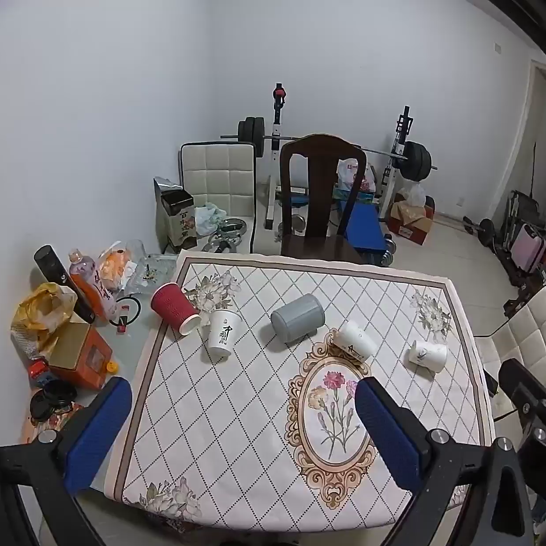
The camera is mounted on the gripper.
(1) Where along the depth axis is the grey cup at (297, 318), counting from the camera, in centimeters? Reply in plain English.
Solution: Measured from the camera, the grey cup at (297, 318) is 58.5 centimeters away.
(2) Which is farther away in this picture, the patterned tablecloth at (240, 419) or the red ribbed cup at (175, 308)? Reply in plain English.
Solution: Of the two, the patterned tablecloth at (240, 419) and the red ribbed cup at (175, 308), the farther is the red ribbed cup.
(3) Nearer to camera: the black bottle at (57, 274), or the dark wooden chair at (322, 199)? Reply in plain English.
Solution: Looking at the black bottle at (57, 274) and the dark wooden chair at (322, 199), what sits nearer the lens is the black bottle.
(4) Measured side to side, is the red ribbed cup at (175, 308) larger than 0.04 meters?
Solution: yep
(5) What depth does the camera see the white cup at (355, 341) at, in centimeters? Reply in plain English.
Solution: The z-distance from the camera to the white cup at (355, 341) is 56.1 centimeters.
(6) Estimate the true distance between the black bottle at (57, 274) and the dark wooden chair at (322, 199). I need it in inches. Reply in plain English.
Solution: Going straight from the black bottle at (57, 274) to the dark wooden chair at (322, 199) covers 47.0 inches.
